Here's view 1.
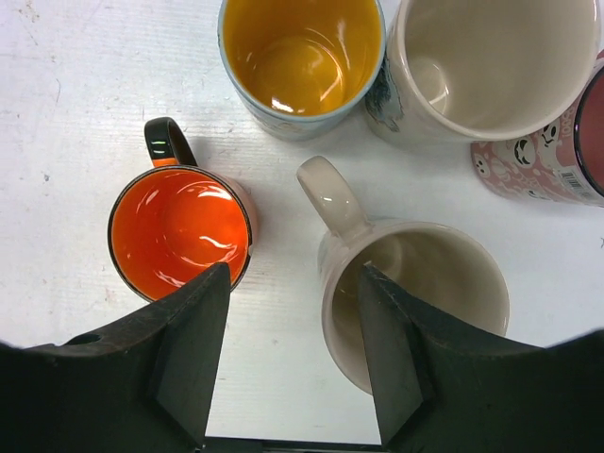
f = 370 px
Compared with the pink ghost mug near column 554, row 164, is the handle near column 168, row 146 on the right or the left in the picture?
left

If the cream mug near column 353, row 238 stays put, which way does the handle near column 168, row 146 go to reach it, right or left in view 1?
right

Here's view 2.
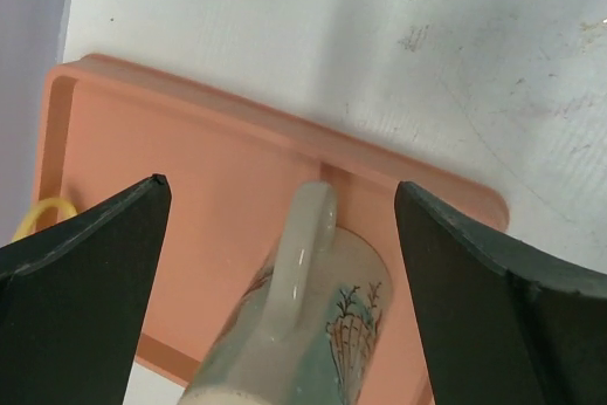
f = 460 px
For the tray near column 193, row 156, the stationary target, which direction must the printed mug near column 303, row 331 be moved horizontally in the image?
left

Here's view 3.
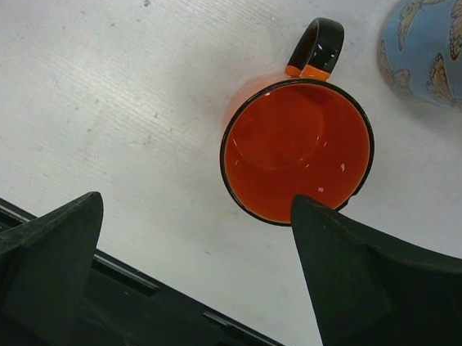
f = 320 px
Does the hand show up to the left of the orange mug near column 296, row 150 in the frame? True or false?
true

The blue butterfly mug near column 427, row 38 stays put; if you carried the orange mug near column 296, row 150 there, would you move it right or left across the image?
right

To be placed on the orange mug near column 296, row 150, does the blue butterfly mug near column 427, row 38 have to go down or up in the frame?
down

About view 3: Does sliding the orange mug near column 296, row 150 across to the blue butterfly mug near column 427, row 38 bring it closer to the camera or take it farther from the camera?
closer

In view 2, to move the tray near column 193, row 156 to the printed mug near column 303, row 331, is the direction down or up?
down

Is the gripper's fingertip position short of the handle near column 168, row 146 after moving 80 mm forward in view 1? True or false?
true

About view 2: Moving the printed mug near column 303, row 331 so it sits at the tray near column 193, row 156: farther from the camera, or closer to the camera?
farther

